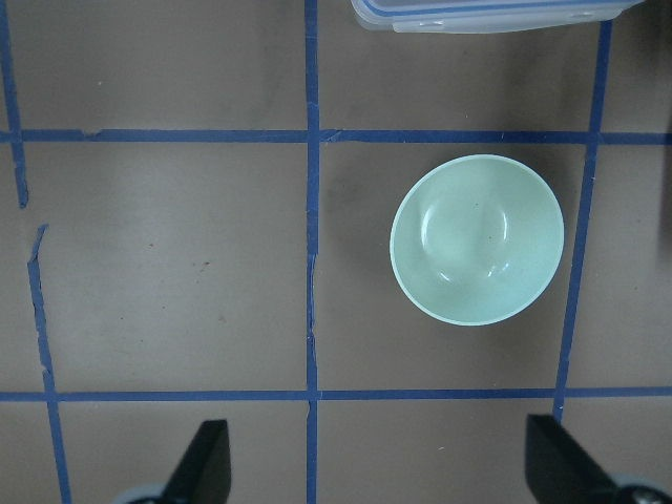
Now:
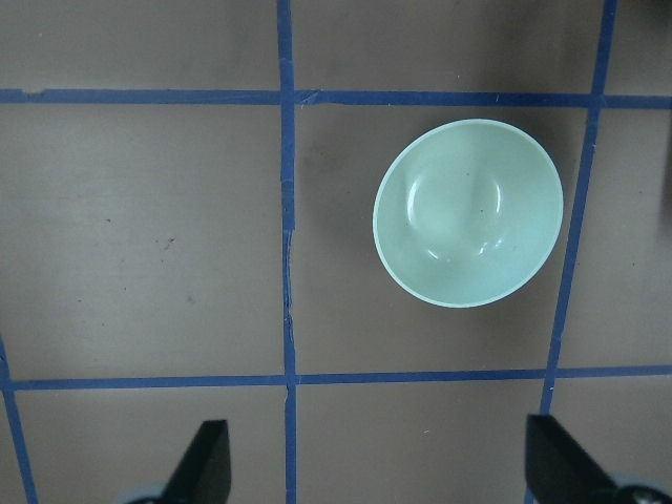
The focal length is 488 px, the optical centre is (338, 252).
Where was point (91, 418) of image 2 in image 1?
[127, 429]
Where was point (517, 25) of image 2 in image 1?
[518, 72]
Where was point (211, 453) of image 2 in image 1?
on the gripper
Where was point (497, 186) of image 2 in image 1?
[503, 215]
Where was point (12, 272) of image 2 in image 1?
[63, 291]
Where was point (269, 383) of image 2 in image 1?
[292, 398]
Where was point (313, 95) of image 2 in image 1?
[336, 133]
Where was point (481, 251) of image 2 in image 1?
[490, 274]
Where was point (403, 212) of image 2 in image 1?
[417, 238]
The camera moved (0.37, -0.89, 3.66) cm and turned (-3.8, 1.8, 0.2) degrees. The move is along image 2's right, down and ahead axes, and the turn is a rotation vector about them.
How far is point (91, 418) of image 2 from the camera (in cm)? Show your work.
Match in image 1: (127, 429)
Lens distortion: small
Corrected for the turn = (127, 429) rotated by (3.8, -1.8, -0.2) degrees = (114, 396)
Shift in x = 114 - 91 = 23 px
Pixels from centre = 114 - 338 = -224 px
Depth = (focal length * move right - pixels from centre * move ahead) / shift = (488 * 0.37 - (-224) * 3.66) / 23 = (180.56 - (-819.84)) / 23 = 1000.4 / 23 = 43.5 cm
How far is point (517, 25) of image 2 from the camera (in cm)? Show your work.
Match in image 1: (518, 72)
Lens distortion: small
Corrected for the turn = (518, 72) rotated by (3.8, -1.8, -0.2) degrees = (505, 36)
Shift in x = 505 - 517 = -12 px
Pixels from centre = 505 - 338 = 167 px
Depth = (focal length * move right - pixels from centre * move ahead) / shift = (488 * 0.37 - 167 * 3.66) / (-12) = (180.56 - 611.22) / (-12) = -430.66 / (-12) = 35.9 cm
